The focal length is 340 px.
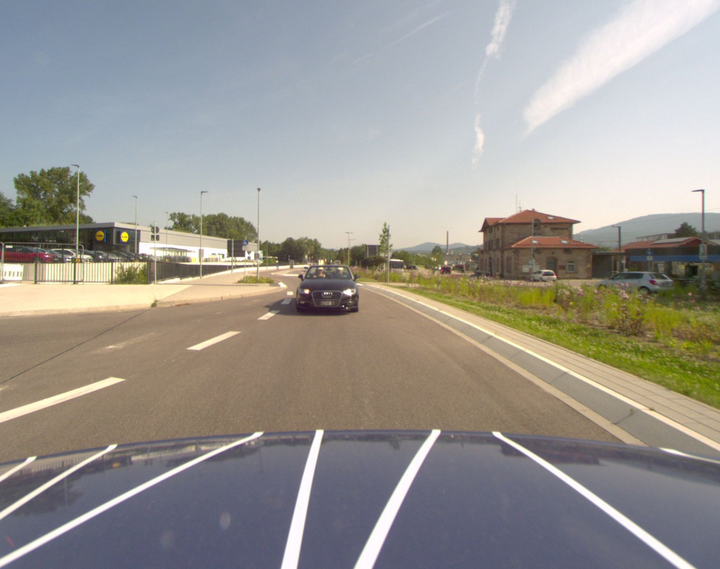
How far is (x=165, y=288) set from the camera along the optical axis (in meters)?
16.2

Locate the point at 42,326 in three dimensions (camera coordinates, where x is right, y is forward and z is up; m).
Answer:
(-7.90, 7.77, -1.04)

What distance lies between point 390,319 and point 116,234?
2454 inches

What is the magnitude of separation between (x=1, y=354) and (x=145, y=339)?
228 centimetres

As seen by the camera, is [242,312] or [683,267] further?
[683,267]

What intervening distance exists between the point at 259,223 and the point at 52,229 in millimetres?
57727

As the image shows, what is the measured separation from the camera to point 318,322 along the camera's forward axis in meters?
9.12

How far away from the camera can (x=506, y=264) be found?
55.8 metres

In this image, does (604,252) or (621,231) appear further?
(621,231)

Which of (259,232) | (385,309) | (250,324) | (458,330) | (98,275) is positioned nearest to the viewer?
(458,330)

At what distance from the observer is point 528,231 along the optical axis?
55.7 metres

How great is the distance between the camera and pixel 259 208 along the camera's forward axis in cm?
2248

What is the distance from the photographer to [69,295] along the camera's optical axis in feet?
40.2

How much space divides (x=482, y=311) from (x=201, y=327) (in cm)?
858

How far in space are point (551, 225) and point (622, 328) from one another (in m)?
53.9

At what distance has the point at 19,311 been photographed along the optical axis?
8.93 m

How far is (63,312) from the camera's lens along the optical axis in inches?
350

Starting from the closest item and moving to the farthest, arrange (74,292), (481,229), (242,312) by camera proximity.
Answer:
(242,312), (74,292), (481,229)

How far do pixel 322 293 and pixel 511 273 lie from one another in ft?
161

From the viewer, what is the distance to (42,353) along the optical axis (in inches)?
226

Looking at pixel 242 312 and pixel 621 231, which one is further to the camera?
pixel 621 231

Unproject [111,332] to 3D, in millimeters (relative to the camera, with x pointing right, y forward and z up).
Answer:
(-5772, 7461, -1120)

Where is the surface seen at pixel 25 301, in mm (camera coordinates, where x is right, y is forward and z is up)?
(-11320, 10447, -612)
